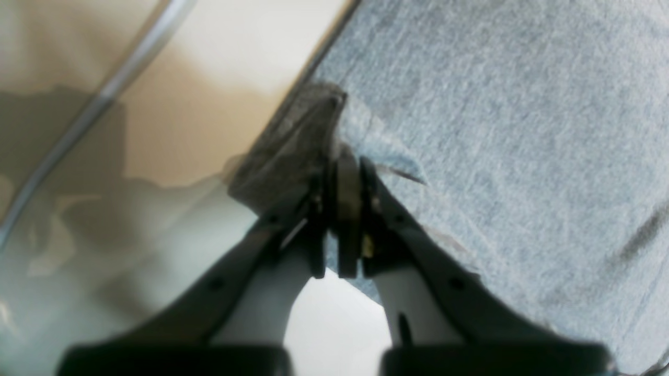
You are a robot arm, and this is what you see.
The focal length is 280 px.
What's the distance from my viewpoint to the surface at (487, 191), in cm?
Depth: 17.2 cm.
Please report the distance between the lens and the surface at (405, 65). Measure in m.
Roughly 0.145 m from the viewpoint.
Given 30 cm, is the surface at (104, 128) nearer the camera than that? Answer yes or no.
Yes.
